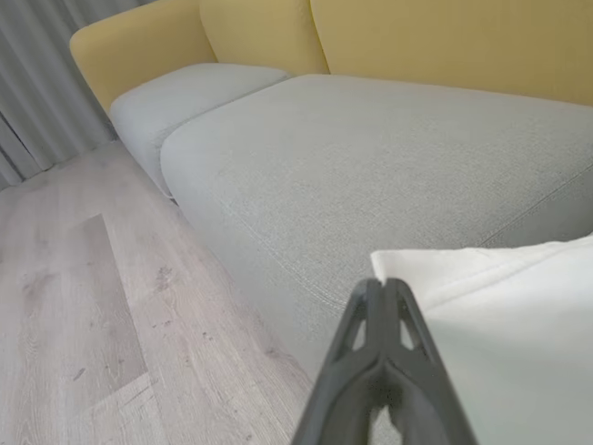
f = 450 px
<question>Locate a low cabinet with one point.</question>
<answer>not visible</answer>
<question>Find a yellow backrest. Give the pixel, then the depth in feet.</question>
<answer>x=570, y=9, 2.1 ft</answer>
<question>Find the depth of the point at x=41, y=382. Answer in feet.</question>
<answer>3.7</answer>
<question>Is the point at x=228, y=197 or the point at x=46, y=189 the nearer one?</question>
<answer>point at x=228, y=197</answer>
